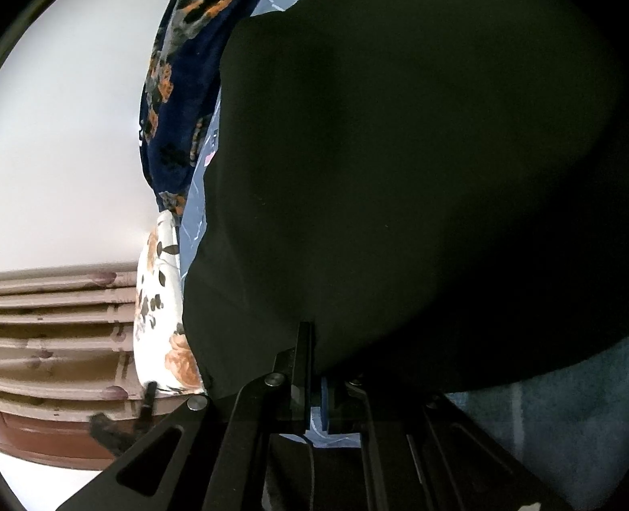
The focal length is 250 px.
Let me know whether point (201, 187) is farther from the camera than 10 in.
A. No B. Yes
B. Yes

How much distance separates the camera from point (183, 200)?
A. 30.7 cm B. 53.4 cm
B. 53.4 cm

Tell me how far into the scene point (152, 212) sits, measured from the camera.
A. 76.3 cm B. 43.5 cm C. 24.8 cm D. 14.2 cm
A. 76.3 cm

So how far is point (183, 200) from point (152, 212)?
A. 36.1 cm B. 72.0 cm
A. 36.1 cm

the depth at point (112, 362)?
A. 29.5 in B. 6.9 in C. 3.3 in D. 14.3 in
A. 29.5 in

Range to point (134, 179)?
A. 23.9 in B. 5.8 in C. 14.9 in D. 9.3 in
A. 23.9 in

